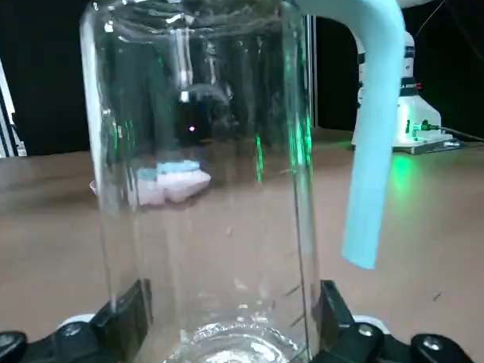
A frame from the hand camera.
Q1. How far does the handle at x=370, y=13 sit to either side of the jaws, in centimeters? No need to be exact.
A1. right by 5 cm

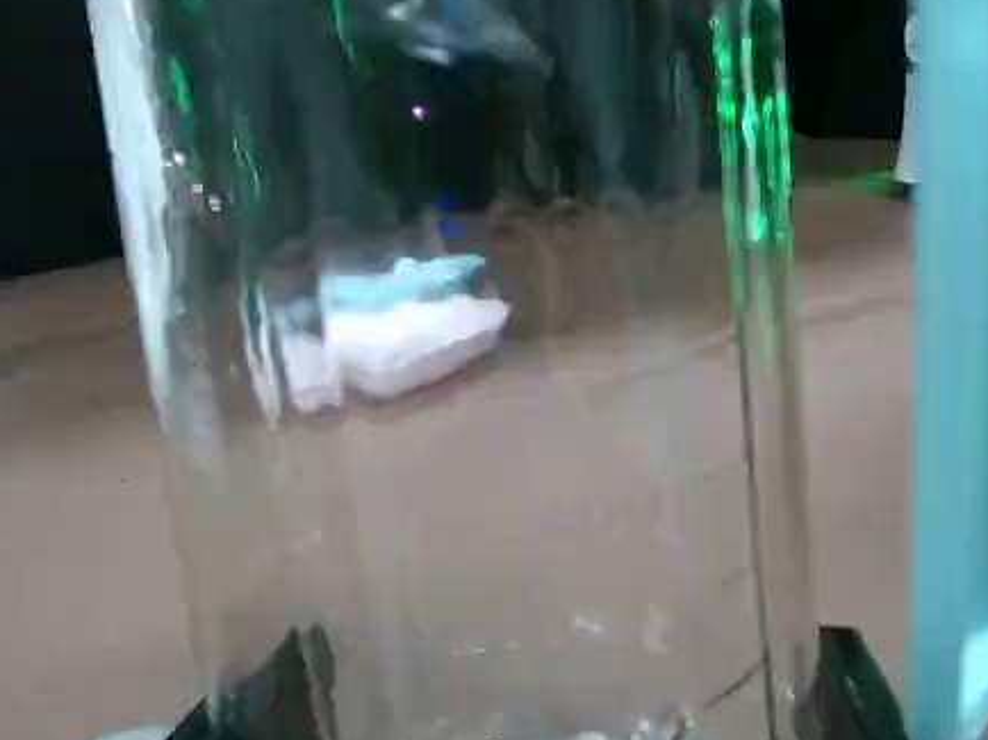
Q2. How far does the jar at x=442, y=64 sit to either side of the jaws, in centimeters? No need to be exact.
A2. left by 1 cm

